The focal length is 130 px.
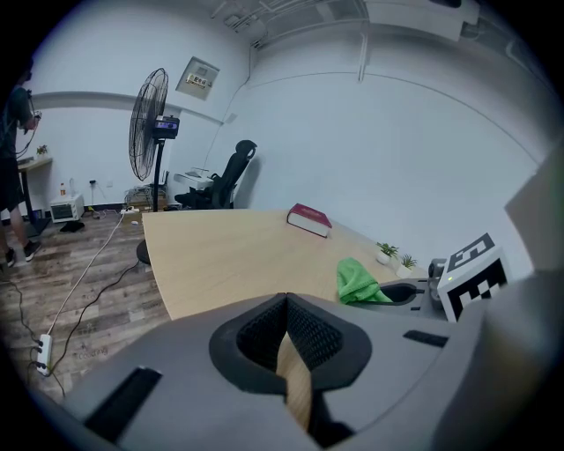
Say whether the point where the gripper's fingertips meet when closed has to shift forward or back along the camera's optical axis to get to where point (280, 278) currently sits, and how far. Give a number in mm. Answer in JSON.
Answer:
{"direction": "forward", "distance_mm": 117}

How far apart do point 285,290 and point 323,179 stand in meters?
1.014

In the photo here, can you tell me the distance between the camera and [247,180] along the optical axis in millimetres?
1509

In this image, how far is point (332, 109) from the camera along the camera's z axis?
0.897 m

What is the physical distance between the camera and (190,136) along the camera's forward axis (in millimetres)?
1431

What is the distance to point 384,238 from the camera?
809mm

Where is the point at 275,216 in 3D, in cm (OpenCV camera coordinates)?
(-3.9, -4.4, 54.9)

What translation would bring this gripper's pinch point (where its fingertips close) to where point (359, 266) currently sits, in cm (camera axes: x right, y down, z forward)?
(10.2, 0.5, 6.7)

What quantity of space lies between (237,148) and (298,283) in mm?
1241

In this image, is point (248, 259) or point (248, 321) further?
point (248, 259)

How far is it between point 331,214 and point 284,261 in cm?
84.5

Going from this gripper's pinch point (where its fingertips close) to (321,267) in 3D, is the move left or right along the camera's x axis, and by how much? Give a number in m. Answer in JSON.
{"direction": "right", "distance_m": 0.079}

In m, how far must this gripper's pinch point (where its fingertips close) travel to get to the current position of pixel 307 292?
0.125

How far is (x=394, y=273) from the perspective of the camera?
0.407 meters

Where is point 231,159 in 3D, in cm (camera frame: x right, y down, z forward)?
(-46.3, -58.3, 103.9)

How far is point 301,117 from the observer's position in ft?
3.497

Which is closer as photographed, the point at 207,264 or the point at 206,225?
the point at 207,264

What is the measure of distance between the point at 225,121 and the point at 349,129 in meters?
1.829

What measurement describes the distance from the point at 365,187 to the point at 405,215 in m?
0.346

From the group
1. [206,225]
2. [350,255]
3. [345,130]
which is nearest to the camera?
[206,225]

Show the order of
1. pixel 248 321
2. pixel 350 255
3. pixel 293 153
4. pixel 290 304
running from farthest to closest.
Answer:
pixel 293 153 > pixel 350 255 > pixel 290 304 > pixel 248 321

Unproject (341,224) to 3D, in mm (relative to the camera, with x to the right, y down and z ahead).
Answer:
(408, -20, 917)

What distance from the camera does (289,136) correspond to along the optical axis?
3.822ft

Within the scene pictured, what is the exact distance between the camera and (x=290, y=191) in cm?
122.2

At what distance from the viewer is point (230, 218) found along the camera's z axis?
387 millimetres

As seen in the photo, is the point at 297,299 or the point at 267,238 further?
the point at 267,238

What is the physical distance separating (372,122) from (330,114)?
0.369 m
